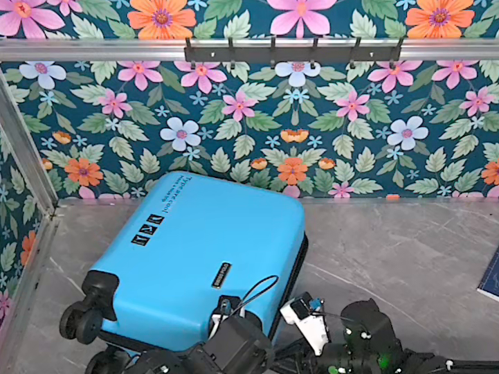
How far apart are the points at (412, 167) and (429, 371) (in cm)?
64.2
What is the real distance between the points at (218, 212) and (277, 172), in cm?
31.9
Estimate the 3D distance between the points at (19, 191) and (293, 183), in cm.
62.7
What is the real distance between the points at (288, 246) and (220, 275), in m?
0.142
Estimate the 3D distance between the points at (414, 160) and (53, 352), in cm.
87.5
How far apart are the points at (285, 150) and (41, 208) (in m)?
0.612
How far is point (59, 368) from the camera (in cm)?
95.4
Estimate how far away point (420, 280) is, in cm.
108.9
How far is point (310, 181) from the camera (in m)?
1.220
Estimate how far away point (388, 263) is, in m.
1.114
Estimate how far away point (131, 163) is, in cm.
117.2
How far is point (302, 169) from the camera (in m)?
1.196
